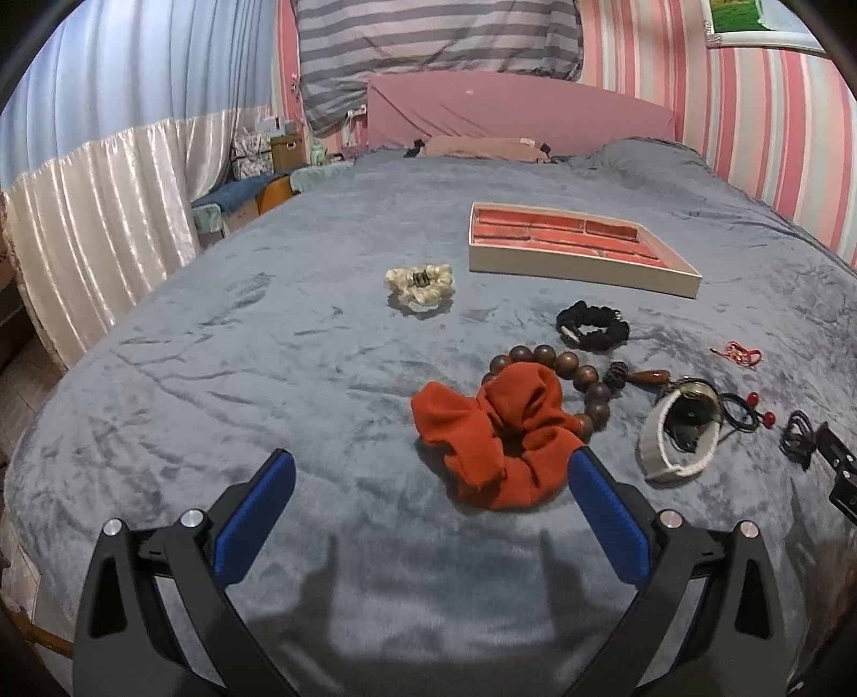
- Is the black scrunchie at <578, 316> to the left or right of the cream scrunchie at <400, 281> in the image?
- Right.
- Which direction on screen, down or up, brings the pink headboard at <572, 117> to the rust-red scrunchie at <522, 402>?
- Down.
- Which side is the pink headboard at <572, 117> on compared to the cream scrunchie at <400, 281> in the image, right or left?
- Right.
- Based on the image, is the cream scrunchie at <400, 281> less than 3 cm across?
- No.
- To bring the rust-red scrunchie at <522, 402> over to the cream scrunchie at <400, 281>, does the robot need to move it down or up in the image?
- Up.
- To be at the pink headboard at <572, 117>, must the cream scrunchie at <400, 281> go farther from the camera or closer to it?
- Farther.
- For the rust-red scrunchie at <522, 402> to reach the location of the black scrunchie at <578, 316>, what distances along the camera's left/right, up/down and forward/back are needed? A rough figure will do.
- Right by 9 cm / up by 6 cm / forward by 11 cm.
